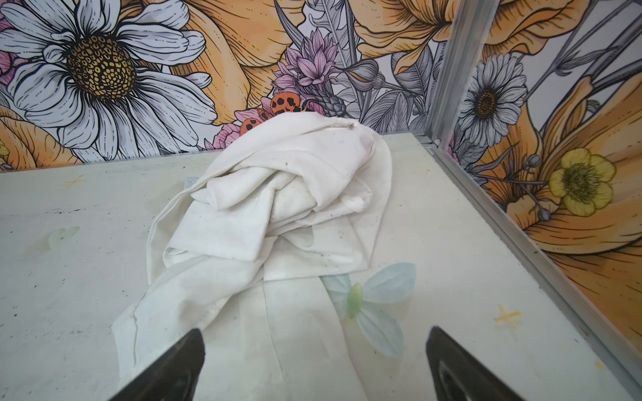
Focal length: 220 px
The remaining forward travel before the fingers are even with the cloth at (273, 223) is 10 centimetres.
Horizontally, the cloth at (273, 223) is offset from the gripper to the left.
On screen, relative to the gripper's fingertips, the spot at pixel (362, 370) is lower.
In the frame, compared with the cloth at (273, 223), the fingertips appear lower.
